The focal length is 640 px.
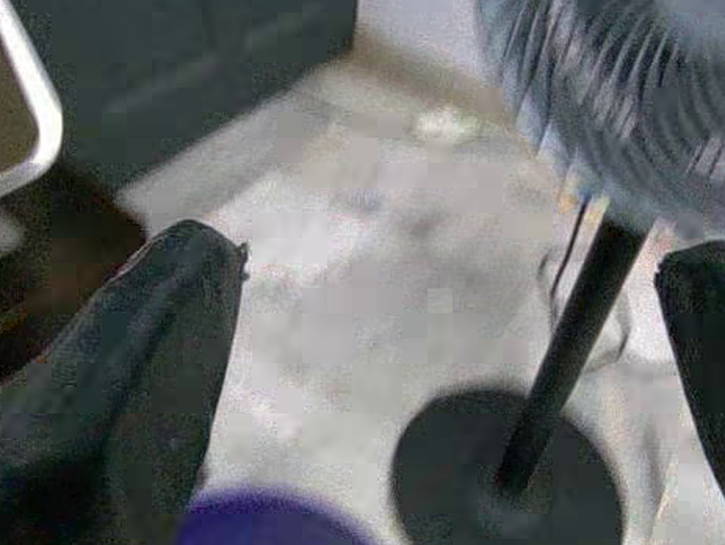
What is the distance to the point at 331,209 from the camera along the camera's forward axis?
1.111m

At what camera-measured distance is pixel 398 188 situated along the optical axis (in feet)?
3.784

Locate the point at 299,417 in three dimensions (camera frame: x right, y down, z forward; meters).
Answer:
(-0.081, 0.189, 0.855)

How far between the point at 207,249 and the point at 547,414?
61.0 centimetres

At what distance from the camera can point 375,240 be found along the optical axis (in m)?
1.064

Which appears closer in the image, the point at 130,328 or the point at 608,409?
the point at 130,328

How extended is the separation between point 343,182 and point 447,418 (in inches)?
19.55

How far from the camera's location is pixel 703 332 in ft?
0.287

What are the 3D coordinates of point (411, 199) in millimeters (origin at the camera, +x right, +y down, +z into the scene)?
(85, -128, 1135)

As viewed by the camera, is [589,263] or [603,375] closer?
[589,263]

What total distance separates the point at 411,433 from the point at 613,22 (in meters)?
0.625

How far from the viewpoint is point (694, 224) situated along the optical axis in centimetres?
30.8

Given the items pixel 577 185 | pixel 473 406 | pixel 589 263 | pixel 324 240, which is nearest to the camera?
pixel 577 185

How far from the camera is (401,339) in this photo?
935 millimetres

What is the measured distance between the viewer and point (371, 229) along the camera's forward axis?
1.081 metres

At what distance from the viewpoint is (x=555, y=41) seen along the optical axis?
32.3 cm

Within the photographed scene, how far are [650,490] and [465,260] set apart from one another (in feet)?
1.393

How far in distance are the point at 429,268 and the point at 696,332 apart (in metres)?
0.936

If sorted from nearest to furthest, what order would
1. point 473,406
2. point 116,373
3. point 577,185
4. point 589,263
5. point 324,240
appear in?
point 116,373 < point 577,185 < point 589,263 < point 473,406 < point 324,240

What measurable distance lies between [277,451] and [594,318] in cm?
45.4

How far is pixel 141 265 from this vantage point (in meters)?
0.082

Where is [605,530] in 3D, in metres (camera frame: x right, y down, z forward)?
(0.282, 0.299, 0.748)

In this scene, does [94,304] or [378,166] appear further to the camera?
[378,166]
